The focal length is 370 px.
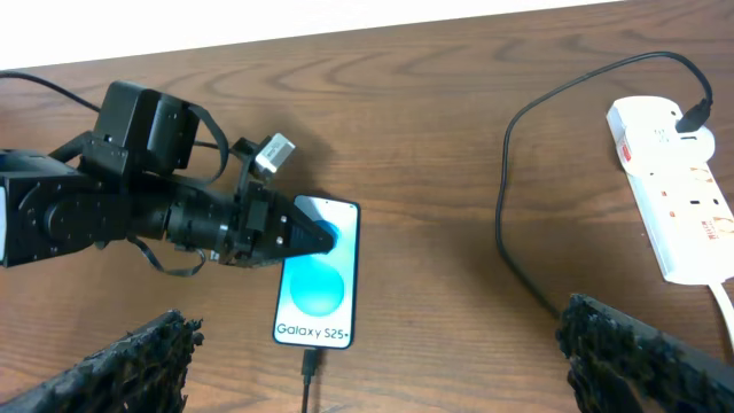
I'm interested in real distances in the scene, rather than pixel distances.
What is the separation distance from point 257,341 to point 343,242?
0.434 feet

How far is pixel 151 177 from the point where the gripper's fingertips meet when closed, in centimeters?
25.9

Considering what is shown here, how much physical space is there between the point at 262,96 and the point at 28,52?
19.29 inches

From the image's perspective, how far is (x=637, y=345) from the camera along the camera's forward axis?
0.07 metres

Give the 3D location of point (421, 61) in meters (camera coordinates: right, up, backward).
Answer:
(0.084, 0.206, -0.535)

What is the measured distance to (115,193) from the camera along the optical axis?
26.0 centimetres

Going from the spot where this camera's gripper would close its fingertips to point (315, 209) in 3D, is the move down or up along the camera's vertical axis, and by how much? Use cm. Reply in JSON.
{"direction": "up", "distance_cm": 2.9}

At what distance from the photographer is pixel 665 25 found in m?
0.49

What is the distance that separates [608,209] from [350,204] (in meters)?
0.27

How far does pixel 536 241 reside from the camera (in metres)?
0.38

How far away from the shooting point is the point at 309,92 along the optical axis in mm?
545

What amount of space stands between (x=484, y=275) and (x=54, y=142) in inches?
26.76

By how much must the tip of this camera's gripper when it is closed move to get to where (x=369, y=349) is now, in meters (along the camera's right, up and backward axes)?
(0.006, -0.103, -0.258)

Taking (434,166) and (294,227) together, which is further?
(434,166)

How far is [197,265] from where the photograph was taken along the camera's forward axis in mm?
429

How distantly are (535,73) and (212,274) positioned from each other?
474 millimetres

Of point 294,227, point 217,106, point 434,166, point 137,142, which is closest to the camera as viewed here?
point 137,142

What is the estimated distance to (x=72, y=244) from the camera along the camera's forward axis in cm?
23.9

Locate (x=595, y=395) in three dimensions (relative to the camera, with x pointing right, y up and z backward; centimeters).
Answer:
(5.2, -4.3, -8.3)

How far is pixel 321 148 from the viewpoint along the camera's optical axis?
0.49m

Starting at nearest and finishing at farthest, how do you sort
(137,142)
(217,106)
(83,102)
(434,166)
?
(137,142) → (434,166) → (217,106) → (83,102)

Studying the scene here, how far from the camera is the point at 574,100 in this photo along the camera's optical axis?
0.45 meters

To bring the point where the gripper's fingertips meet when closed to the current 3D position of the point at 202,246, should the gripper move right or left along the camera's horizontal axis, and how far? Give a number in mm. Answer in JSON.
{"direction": "left", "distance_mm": 134}

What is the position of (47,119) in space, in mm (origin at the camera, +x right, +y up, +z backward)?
(-539, 145, -629)

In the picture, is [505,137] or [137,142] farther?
[505,137]

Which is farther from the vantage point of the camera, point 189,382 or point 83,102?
point 83,102

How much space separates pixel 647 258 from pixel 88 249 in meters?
0.63
